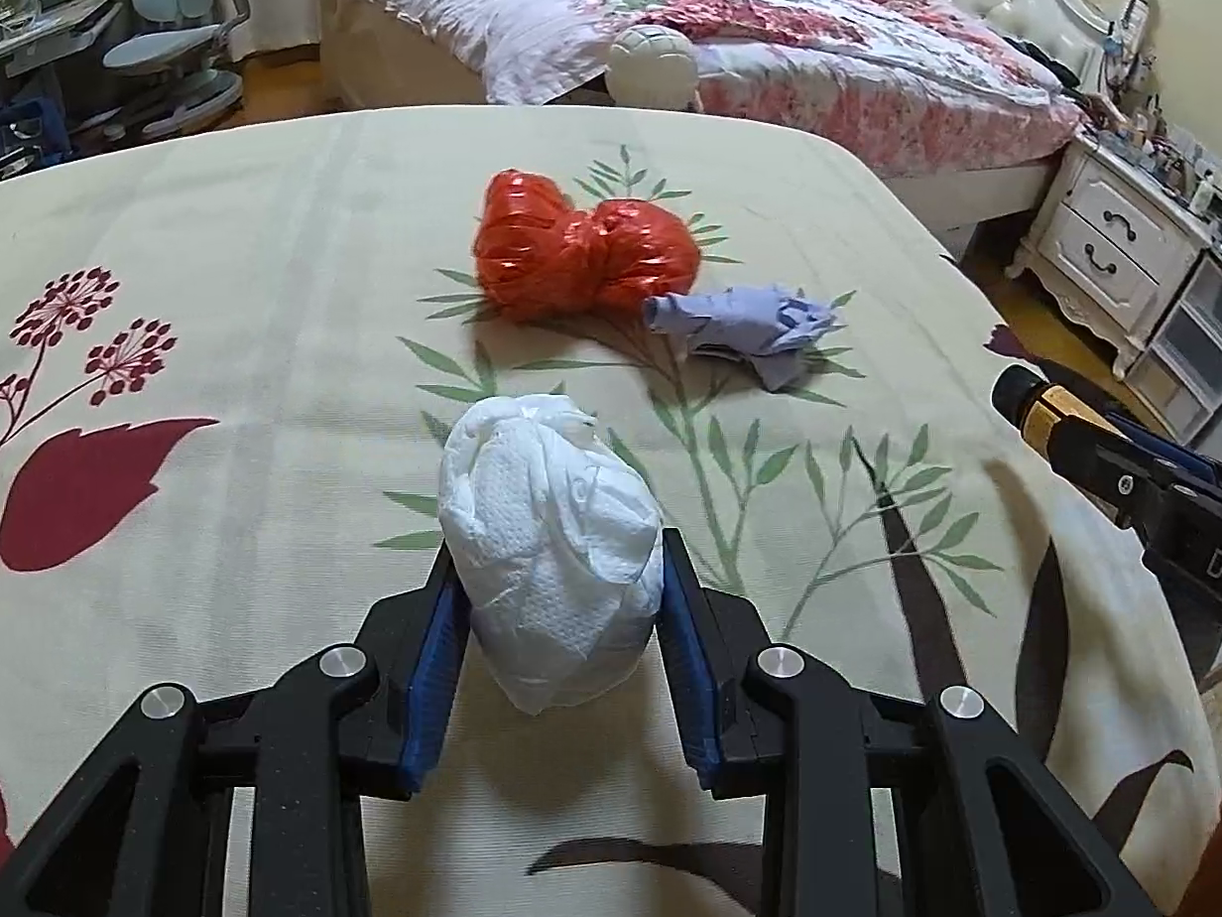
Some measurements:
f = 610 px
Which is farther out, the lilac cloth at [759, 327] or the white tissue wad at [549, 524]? The lilac cloth sits farther back.
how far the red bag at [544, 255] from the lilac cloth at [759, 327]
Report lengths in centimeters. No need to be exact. About 7 centimeters.
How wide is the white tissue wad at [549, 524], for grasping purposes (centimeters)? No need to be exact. Probably around 3 centimeters.
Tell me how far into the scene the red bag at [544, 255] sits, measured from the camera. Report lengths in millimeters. That's 181 millimeters.
